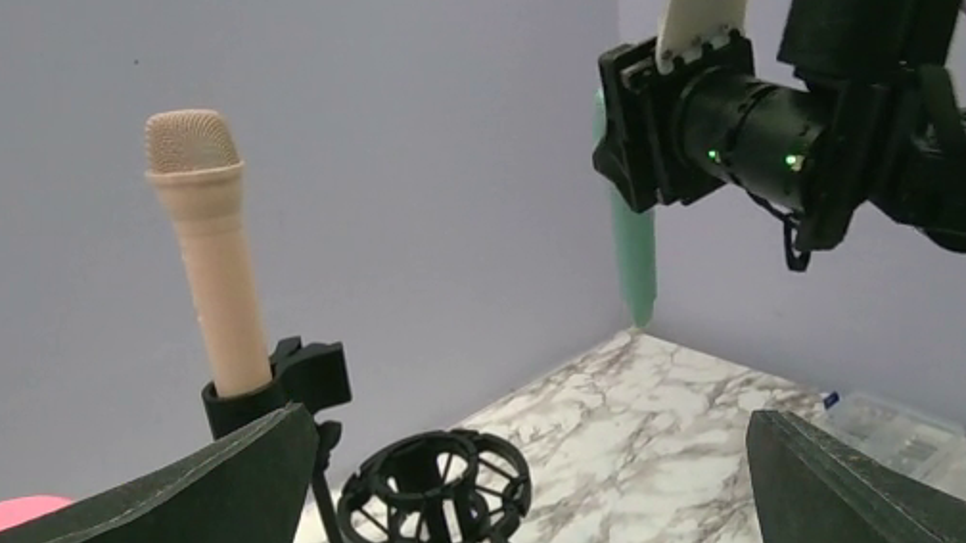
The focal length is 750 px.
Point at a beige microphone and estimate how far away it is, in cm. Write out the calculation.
Pixel: (192, 154)
Opposite edges: (176, 112), (263, 385)
Size in the image = sqrt((263 - 176)**2 + (385 - 112)**2) = 287 px
Physical size ~ 16.1 cm
Depth = focal length * physical size / size in the image = 750 * 16.1 / 287 = 42.1 cm
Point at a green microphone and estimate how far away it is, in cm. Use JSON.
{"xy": [631, 227], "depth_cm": 49.9}
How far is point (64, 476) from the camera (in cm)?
68.8
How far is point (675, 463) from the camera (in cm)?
87.5
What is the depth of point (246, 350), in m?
0.44
